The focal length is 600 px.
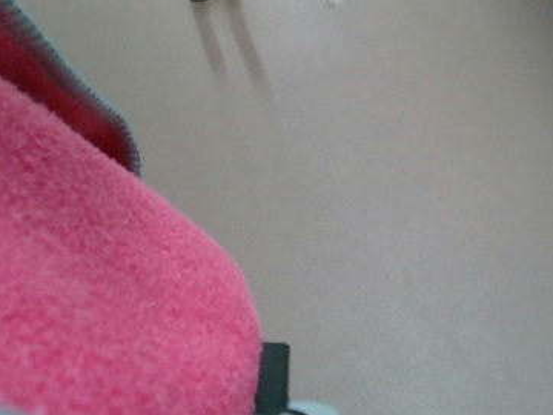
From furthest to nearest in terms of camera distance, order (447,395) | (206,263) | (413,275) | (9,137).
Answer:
1. (413,275)
2. (447,395)
3. (206,263)
4. (9,137)

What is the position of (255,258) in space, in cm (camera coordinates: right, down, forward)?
(-1.7, 4.2, 50.4)

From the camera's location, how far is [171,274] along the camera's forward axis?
0.129 m

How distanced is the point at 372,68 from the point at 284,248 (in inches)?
8.22

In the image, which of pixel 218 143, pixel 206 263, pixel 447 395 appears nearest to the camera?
pixel 206 263

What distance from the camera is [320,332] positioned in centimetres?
46.9

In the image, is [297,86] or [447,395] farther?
[297,86]

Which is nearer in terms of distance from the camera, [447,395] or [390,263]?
[447,395]

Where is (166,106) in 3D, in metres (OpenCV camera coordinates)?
(-0.109, -0.101, 0.592)

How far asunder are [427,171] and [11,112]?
0.450 m

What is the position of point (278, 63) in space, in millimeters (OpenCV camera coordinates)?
(3, -147, 601)

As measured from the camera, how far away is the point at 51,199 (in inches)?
4.37

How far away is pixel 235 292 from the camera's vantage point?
144 millimetres

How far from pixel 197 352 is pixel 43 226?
0.040m

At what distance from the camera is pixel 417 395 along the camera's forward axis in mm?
439

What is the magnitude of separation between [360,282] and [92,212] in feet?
1.264

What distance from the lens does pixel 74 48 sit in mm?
646

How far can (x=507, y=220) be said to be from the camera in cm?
49.1

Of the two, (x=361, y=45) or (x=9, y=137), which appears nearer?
(x=9, y=137)

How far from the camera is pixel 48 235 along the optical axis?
10.8cm

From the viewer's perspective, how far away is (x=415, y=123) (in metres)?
0.546

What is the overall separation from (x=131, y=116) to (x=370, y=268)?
282 millimetres

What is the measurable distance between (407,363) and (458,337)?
4.4 cm
